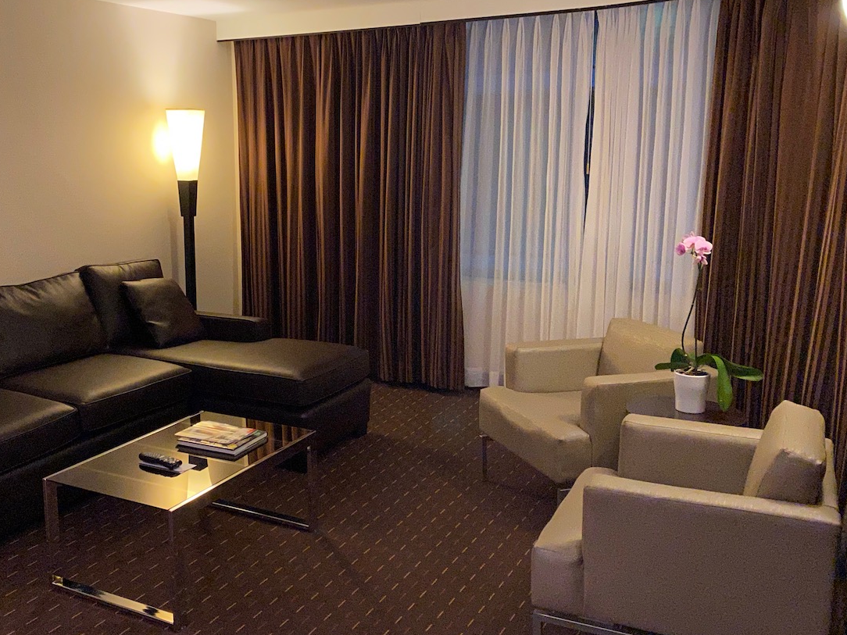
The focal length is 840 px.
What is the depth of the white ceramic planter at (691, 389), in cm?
326.4
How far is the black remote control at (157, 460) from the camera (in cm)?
322.3
